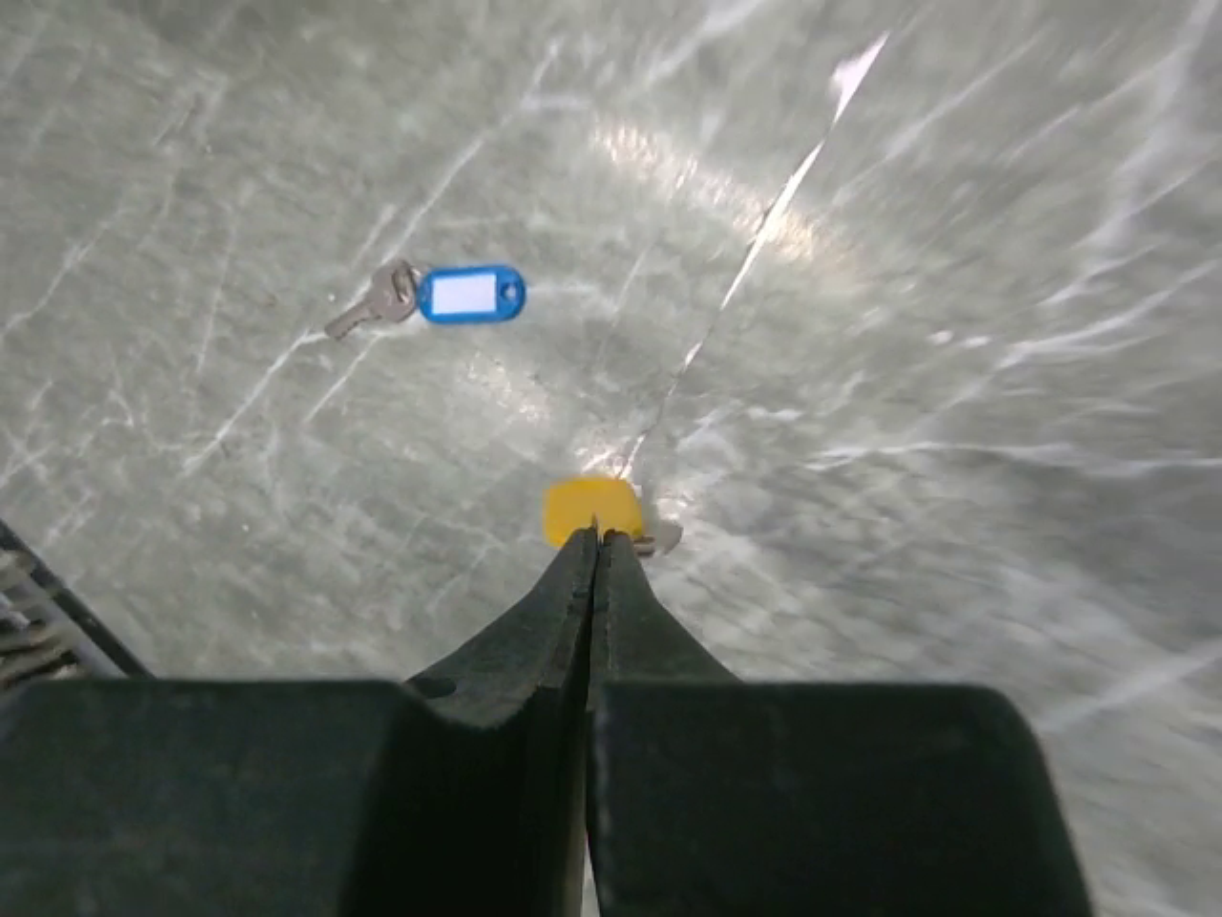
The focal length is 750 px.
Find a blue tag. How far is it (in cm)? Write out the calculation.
Location: (489, 291)
Opposite edges: (471, 268), (471, 321)
Size in the image = 321 - 268 = 53 px
True size: about 2.1 cm
Depth = focal length * true size / size in the image = 750 * 2.1 / 53 = 29.7 cm
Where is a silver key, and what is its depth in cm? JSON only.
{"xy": [388, 300], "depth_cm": 32.1}
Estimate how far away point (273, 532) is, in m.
0.36
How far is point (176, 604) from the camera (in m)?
0.40
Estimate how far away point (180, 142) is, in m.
0.36
